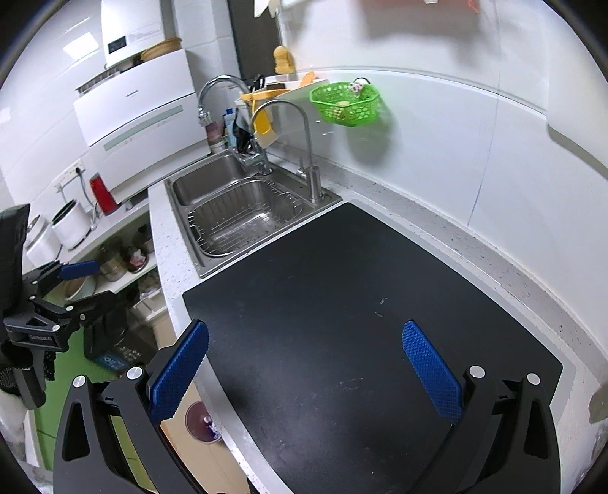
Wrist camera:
Input: Work out which of the spot at 315,77 and the black mat at 361,323 is closer to the camera.
Output: It looks like the black mat at 361,323 is nearer.
Input: which of the spot at 434,276 and the spot at 382,198 does the camera see from farther away
Output: The spot at 382,198 is further away.
Input: distance from camera to the spot at 330,128?
Output: About 559 millimeters from the camera.
Input: Tell me how far into the scene the spot at 189,140 sits, measured from the camera.
Output: I'd say 880 millimeters.
Input: what depth is the spot at 369,235 at
Output: Approximately 483 millimeters.
Input: Give the depth of the spot at 486,242 relative to the camera.
Output: Depth: 346 millimeters.
